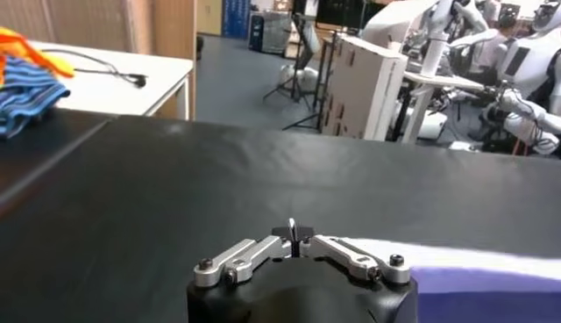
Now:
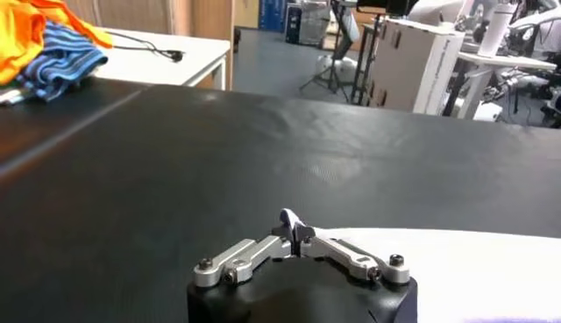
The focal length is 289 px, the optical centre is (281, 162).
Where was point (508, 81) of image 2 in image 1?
[449, 94]
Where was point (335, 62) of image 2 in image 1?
[297, 72]
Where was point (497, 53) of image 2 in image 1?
[436, 74]
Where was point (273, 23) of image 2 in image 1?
[237, 30]
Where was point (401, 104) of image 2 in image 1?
[356, 118]
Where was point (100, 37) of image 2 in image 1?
[60, 66]
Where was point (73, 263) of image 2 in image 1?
[57, 310]
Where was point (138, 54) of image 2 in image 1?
[99, 79]
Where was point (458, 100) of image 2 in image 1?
[408, 109]
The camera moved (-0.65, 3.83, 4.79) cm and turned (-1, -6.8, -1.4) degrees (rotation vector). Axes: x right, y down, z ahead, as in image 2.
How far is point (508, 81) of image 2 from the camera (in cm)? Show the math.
In image 1: (449, 94)
Lens distortion: small
Corrected for the turn = (449, 94) rotated by (1, 6.8, 1.4) degrees = (501, 88)
Disparity in x = 501 − 508 = -7 px, too small to triangulate
Estimated depth ≈ 183.4 cm
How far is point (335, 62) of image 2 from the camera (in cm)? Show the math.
In image 1: (297, 72)
Lens distortion: small
Corrected for the turn = (297, 72) rotated by (1, 6.8, 1.4) degrees = (334, 66)
Disparity in y = 66 − 62 = 4 px, too small to triangulate
Estimated depth ≈ 348.4 cm
